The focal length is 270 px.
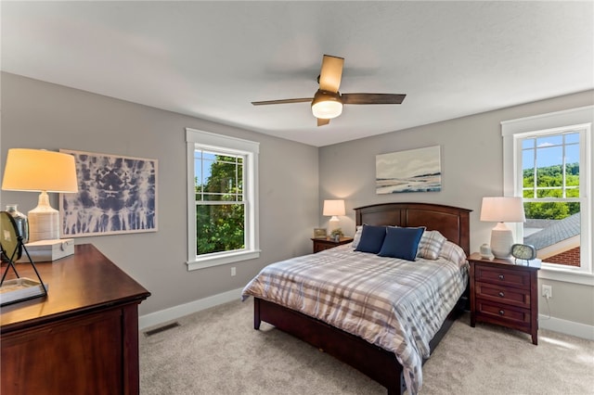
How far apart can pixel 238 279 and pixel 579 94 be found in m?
4.51

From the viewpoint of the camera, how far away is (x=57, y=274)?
1275 mm

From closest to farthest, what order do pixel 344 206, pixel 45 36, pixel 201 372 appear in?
pixel 45 36 < pixel 201 372 < pixel 344 206

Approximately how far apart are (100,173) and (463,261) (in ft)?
13.4

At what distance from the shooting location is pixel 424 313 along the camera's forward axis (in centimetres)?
204

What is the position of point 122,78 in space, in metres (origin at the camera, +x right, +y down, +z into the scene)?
(-1.54, -1.05, 2.34)

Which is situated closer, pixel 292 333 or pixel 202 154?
pixel 292 333

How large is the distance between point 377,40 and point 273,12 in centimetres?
73

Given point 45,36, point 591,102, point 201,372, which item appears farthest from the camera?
point 591,102

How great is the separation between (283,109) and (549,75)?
251 centimetres

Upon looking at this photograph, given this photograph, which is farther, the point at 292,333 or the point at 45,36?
the point at 292,333

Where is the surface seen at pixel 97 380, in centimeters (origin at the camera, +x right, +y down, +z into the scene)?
(-69, 63, 92)

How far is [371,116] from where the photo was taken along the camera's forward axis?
3398 mm

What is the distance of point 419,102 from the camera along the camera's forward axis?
2.94 metres

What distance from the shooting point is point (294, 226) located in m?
4.71

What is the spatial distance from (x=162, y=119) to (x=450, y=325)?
3.92 m

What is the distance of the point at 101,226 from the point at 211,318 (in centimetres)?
155

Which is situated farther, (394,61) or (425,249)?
(425,249)

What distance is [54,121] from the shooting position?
96.3 inches

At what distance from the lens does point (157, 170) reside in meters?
3.06

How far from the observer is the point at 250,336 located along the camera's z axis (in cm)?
271

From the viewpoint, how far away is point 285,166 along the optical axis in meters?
4.54

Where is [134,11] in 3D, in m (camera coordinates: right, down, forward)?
(-0.94, -1.07, 1.54)
